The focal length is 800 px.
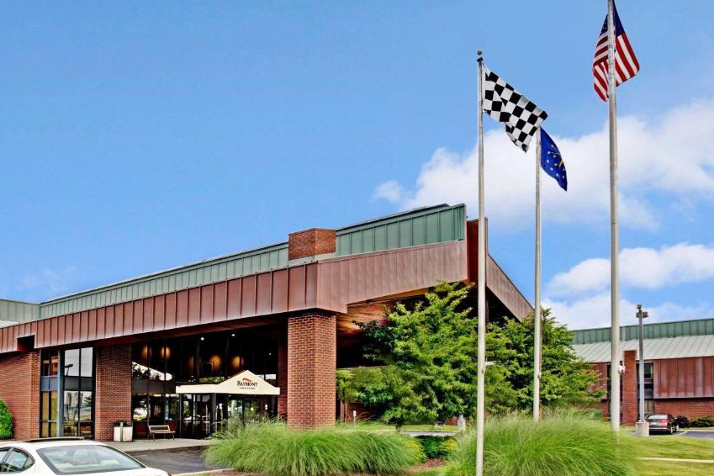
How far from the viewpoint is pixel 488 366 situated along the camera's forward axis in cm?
2554

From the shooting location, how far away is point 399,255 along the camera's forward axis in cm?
2529

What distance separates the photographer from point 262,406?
37.1 meters

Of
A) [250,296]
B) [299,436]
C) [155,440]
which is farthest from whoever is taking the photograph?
[155,440]

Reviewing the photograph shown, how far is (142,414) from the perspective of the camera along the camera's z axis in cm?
3538

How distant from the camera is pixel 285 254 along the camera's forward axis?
4006 cm

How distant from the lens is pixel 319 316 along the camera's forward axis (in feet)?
70.5

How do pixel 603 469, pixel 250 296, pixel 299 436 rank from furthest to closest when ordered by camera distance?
1. pixel 250 296
2. pixel 299 436
3. pixel 603 469

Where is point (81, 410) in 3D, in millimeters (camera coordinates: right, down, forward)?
(-12185, 7662, 35114)

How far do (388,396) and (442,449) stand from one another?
205cm

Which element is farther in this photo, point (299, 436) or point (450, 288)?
point (450, 288)

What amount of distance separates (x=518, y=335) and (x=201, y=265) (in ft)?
66.4

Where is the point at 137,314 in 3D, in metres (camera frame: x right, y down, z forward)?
(-7.76, 2.72, 28.08)

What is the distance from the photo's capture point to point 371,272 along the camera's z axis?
77.6 feet

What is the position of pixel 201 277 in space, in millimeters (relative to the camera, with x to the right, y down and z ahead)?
(-8994, 2265, 46066)

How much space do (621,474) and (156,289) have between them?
38626mm

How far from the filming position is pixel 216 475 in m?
18.6

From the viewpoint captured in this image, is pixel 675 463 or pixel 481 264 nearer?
pixel 481 264

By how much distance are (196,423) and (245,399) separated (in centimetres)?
250

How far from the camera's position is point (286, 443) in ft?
58.6

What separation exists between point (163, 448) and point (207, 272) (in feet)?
60.8

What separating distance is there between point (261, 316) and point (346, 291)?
8.64ft
